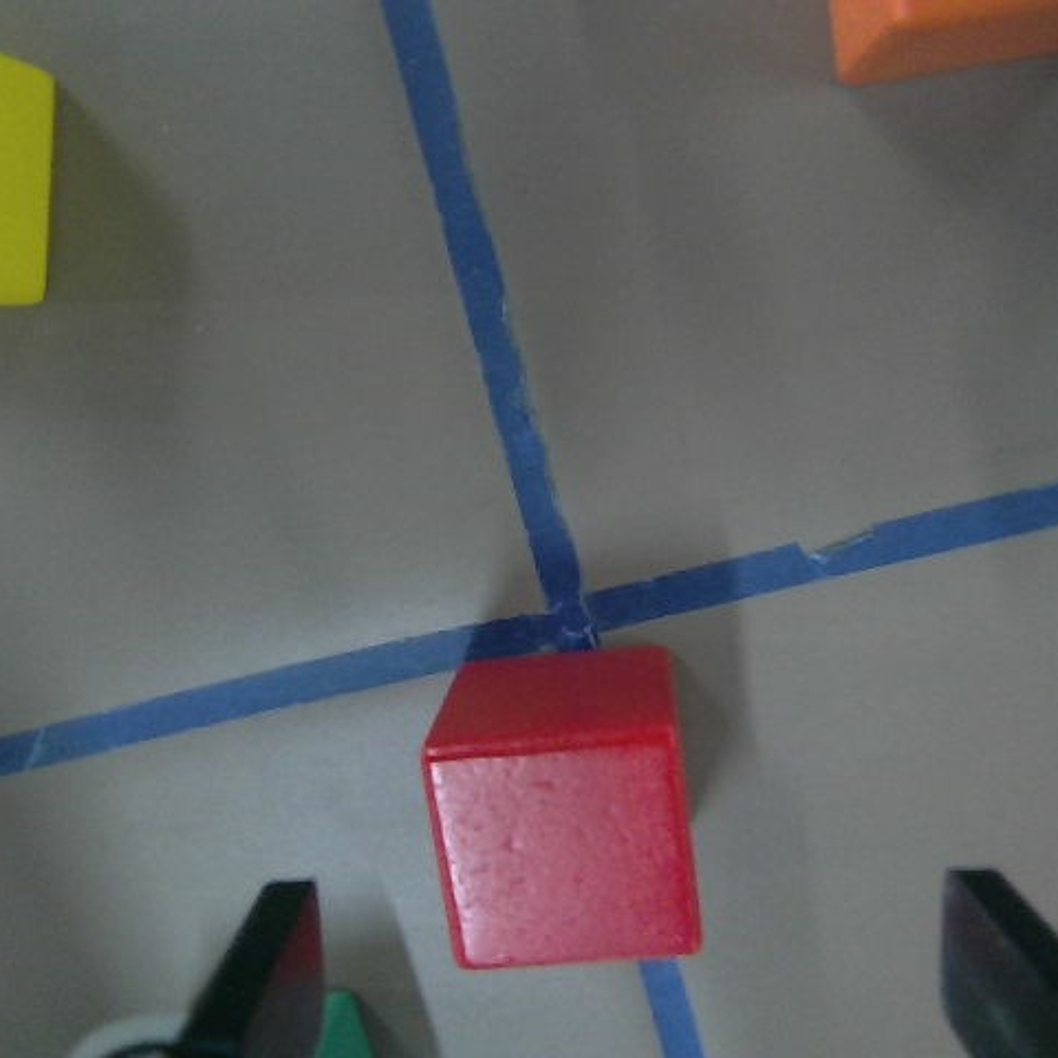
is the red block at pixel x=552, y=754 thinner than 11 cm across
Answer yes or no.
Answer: yes
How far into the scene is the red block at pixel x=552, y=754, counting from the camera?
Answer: about 19.5 cm
